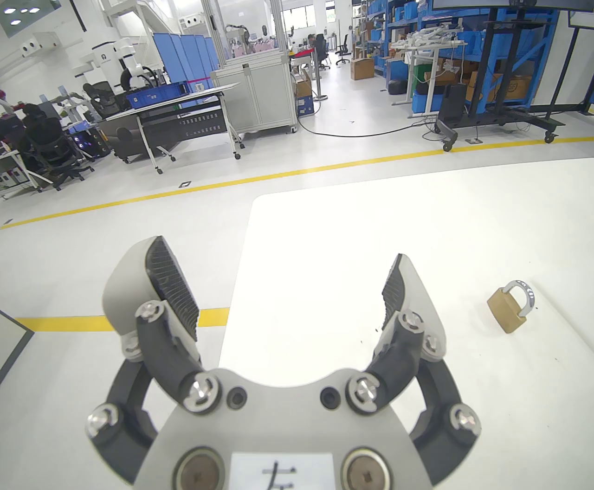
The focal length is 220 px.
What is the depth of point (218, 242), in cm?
161.0
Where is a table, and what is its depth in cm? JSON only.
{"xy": [325, 224], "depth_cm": 43.8}
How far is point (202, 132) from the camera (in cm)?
268.8
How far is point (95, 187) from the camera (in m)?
2.925
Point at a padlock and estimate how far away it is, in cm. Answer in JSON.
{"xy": [511, 309], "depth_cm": 23.8}
